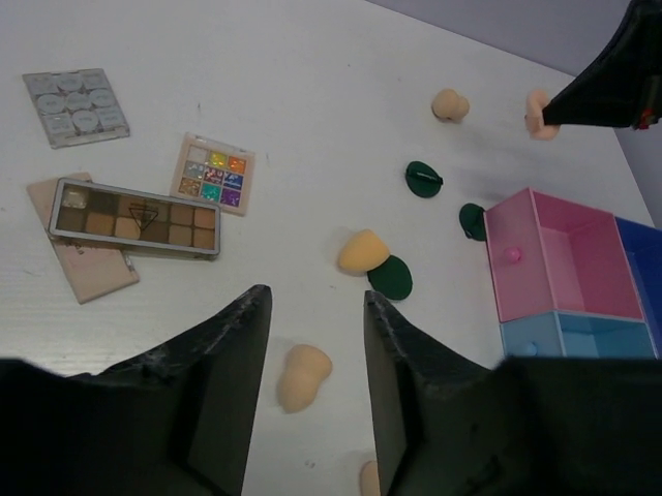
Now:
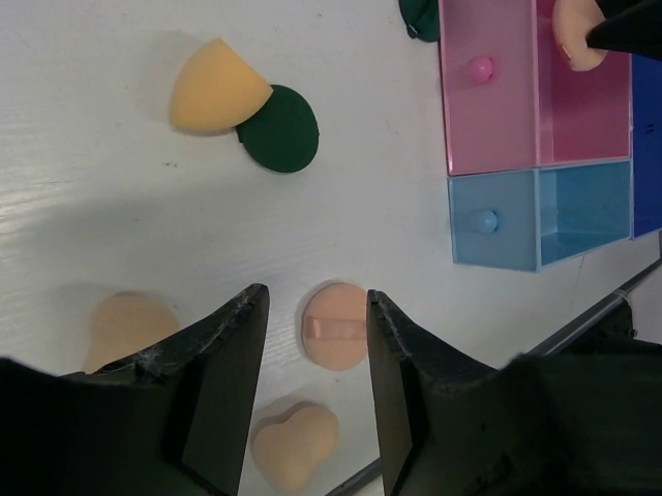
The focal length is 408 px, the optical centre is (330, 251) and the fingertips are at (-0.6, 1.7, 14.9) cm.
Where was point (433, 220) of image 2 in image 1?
[491, 351]
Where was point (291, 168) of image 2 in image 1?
[396, 298]
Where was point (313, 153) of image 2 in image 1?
[409, 292]
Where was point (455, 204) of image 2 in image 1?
[506, 341]
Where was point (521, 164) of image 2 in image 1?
[545, 309]
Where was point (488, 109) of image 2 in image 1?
[520, 277]
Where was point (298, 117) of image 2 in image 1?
[401, 272]
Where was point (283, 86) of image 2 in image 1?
[395, 256]
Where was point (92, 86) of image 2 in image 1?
[303, 246]
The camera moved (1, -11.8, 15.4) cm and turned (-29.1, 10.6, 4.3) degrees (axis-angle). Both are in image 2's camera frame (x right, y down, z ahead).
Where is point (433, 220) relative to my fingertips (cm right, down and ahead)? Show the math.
In image 1: (491, 351)
Lens distortion: small
Without the rotation = (491, 351) rotated by (29.1, -10.6, -4.3) degrees = (408, 130)
Parallax in y = 130 − 220 = -90 px
Pixels from centre = 130 − 251 = -121 px
Depth = (focal length × move down − pixels from centre × move ahead) ÷ parallax = (408 × (-11.8) − (-121) × 15.4) ÷ (-90) = (-4814.4 − (-1863.4)) ÷ (-90) = -2951 ÷ (-90) = 32.8 cm
Right of the camera = (x − centre x) × depth ÷ focal length = (433 − 330) × 32.8 ÷ 408 = 8.3 cm
Down from the camera = (y − centre y) × depth ÷ focal length = (220 − 251) × 32.8 ÷ 408 = -2.5 cm
Offset = (right, down, depth) − fingertips = (8.3, -2.5, 32.8) − (-0.6, 1.7, 14.9) = (8.9, -4.2, 17.9) cm
Between the fingers? no
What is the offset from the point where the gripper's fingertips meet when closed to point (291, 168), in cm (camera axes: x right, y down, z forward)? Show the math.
In image 1: (396, 298)
Lens distortion: small
Without the rotation = (396, 298) rotated by (29.1, -10.6, -4.3) degrees = (316, 80)
Parallax in y = 80 − 168 = -88 px
Pixels from centre = 80 − 251 = -171 px
Depth = (focal length × move down − pixels from centre × move ahead) ÷ parallax = (408 × (-11.8) − (-171) × 15.4) ÷ (-88) = (-4814.4 − (-2633.4)) ÷ (-88) = -2181 ÷ (-88) = 24.8 cm
Right of the camera = (x − centre x) × depth ÷ focal length = (291 − 330) × 24.8 ÷ 408 = -2.4 cm
Down from the camera = (y − centre y) × depth ÷ focal length = (168 − 251) × 24.8 ÷ 408 = -5.0 cm
Offset = (right, down, depth) − fingertips = (-2.4, -5.0, 24.8) − (-0.6, 1.7, 14.9) = (-1.8, -6.7, 9.9) cm
Between the fingers? no
